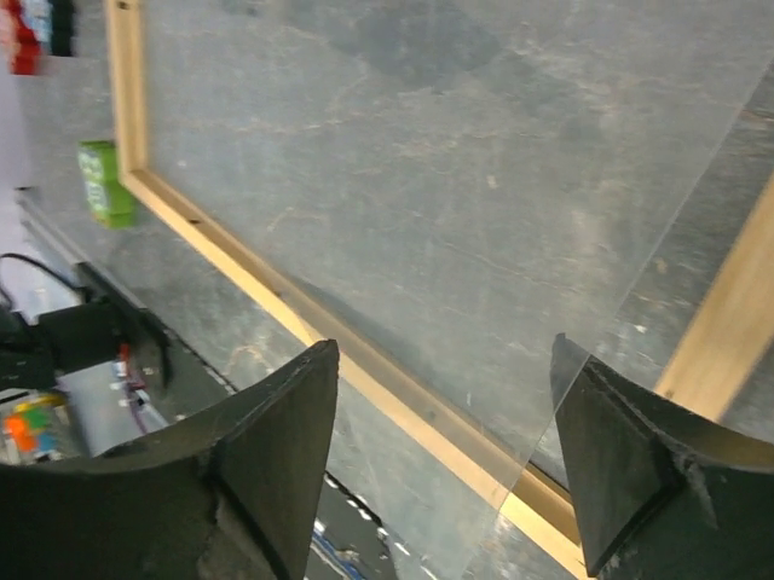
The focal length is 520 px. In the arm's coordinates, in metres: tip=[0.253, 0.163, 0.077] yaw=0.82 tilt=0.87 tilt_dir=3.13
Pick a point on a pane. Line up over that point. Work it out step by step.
Pane: pixel (446, 150)
Spot straight below the gripper: (559, 293)
Gap right in the picture ≈ -0.056 m
Gap up in the picture ≈ 0.053 m
Picture right, in the arm's axes = (cos(yaw), sin(yaw)) = (cos(0.82), sin(0.82)) = (0.682, 0.731)
Picture up, in the arm's axes = (-sin(yaw), cos(yaw)) = (-0.731, 0.682)
Move = gap right · picture right + gap up · picture up = -0.056 · (0.682, 0.731) + 0.053 · (-0.731, 0.682) = (-0.077, -0.005) m
Target = tip + move = (0.253, 0.163) + (-0.077, -0.005) = (0.176, 0.158) m
Distance to move = √((-0.077)² + (-0.005)²) = 0.077 m
Already lined up (within 0.02 m)? 0.077 ≥ 0.02, so no
